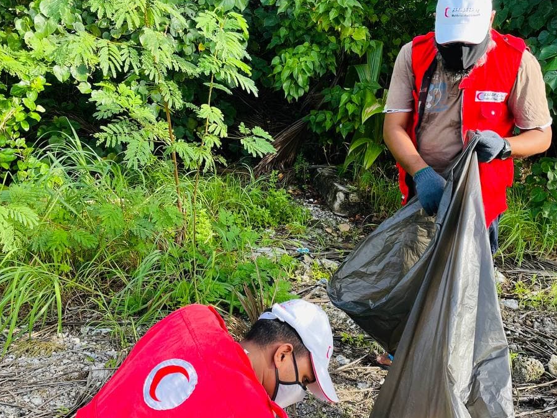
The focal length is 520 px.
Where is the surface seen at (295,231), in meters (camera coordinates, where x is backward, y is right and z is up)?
(-3.77, 0.12, -0.16)

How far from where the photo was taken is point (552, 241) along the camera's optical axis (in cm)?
363

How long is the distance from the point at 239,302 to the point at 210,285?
17 centimetres

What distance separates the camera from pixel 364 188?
4.19 metres

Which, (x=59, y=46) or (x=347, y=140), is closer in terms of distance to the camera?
(x=59, y=46)

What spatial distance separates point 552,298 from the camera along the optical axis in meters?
3.05

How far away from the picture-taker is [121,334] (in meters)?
2.57

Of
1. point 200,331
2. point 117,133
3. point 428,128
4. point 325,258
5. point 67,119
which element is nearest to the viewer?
point 200,331

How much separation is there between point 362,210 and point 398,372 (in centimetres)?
244

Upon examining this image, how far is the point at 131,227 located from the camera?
113 inches

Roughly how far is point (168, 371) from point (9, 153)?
111 inches

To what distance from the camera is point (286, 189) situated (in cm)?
452

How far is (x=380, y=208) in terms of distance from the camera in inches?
161

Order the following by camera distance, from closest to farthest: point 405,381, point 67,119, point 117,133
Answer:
point 405,381 → point 117,133 → point 67,119

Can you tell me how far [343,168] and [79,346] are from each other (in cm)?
255

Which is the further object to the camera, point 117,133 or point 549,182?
point 549,182

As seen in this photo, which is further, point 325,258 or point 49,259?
point 325,258

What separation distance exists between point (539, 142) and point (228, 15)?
159 cm

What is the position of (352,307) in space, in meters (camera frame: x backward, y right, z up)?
(-2.14, 0.31, -0.41)

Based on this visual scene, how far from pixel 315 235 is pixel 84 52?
2031mm

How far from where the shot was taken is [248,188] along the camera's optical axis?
4.05 meters

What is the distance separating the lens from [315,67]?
3.97 m

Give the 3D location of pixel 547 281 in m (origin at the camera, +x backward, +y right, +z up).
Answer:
(-3.29, 1.75, -0.47)
